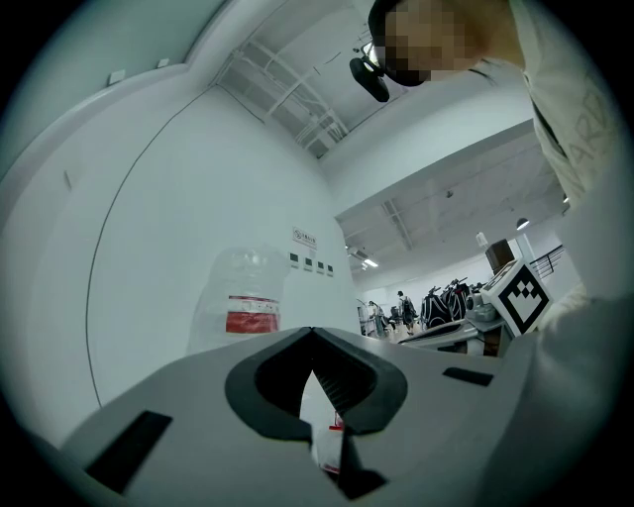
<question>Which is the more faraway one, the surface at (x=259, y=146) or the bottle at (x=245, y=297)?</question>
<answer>The surface at (x=259, y=146).</answer>
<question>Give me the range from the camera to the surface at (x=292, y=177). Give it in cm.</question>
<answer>137.5 cm.</answer>
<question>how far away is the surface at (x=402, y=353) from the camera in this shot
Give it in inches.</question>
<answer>2.4 in.</answer>
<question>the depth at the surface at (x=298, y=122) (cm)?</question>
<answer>175.5 cm.</answer>
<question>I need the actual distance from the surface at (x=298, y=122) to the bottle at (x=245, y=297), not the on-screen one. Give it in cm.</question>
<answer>243.2 cm.</answer>
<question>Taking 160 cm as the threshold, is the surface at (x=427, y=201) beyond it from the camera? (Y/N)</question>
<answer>Y.</answer>
